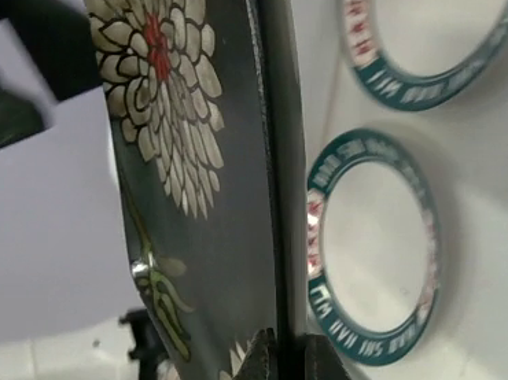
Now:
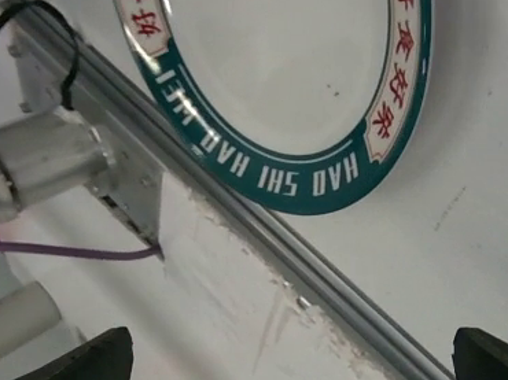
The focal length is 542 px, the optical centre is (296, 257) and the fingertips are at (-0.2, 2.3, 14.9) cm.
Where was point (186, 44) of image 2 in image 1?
[331, 271]
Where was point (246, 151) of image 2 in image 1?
[356, 332]
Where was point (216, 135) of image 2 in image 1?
[340, 323]
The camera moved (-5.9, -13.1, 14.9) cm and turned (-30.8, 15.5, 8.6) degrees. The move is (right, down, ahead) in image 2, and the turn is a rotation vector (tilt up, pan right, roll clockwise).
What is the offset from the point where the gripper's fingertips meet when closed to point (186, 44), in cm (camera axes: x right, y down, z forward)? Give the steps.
Match in image 1: (331, 271)
Lens distortion: small
Corrected for the turn = (331, 271) rotated by (30.8, -15.5, -8.6) degrees = (150, -46)
Parallax in y = -46 − 44 = -90 px
Pixels from centre = -46 − 257 = -303 px
Depth = (focal length × move down − pixels from centre × move ahead) / parallax = (542 × (-13.1) − (-303) × 14.9) / (-90) = (-7100.2 − (-4514.7)) / (-90) = -2585.5 / (-90) = 28.7 cm
Right of the camera = (x − centre x) × depth / focal length = (186 − 296) × 28.7 / 542 = -5.8 cm
Down from the camera = (y − centre y) × depth / focal length = (44 − 257) × 28.7 / 542 = -11.3 cm
From the fingertips = (right, down, depth) − fingertips = (-5.8, -11.3, 28.7) − (-0.2, 2.3, 14.9) = (-5.6, -13.6, 13.8) cm
Between the fingers? no
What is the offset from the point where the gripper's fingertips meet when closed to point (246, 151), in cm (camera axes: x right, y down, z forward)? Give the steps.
Match in image 1: (356, 332)
Lens distortion: small
Corrected for the turn = (356, 332) rotated by (30.8, -15.5, -8.6) degrees = (192, 27)
Parallax in y = 27 − 151 = -124 px
Pixels from centre = 27 − 257 = -230 px
Depth = (focal length × move down − pixels from centre × move ahead) / parallax = (542 × (-13.1) − (-230) × 14.9) / (-124) = (-7100.2 − (-3427)) / (-124) = -3673.2 / (-124) = 29.6 cm
Right of the camera = (x − centre x) × depth / focal length = (246 − 296) × 29.6 / 542 = -2.7 cm
Down from the camera = (y − centre y) × depth / focal length = (151 − 257) × 29.6 / 542 = -5.8 cm
From the fingertips = (right, down, depth) − fingertips = (-2.7, -5.8, 29.6) − (-0.2, 2.3, 14.9) = (-2.5, -8.1, 14.7) cm
Between the fingers? no
